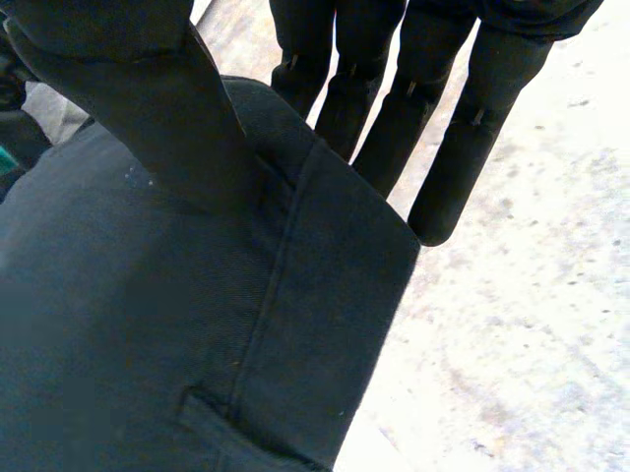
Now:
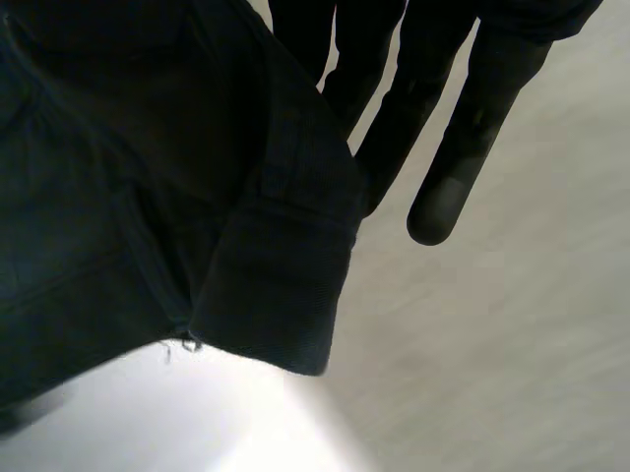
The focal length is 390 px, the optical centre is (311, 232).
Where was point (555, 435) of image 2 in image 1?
out of view
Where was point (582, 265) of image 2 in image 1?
out of view
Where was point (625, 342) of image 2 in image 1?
out of view
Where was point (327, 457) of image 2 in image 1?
out of view
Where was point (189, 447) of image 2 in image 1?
out of view
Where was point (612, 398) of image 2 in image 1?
out of view
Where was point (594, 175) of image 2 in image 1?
out of view
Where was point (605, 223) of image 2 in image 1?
out of view
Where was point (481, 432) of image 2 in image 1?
out of view
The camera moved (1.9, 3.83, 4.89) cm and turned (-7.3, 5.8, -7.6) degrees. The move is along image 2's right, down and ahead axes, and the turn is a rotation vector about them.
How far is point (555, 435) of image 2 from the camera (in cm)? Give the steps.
Match in image 1: out of view, so can't triangulate
Depth ≈ 50.0 cm
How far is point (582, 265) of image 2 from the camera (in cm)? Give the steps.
Match in image 1: out of view, so can't triangulate
Depth ≈ 49.5 cm
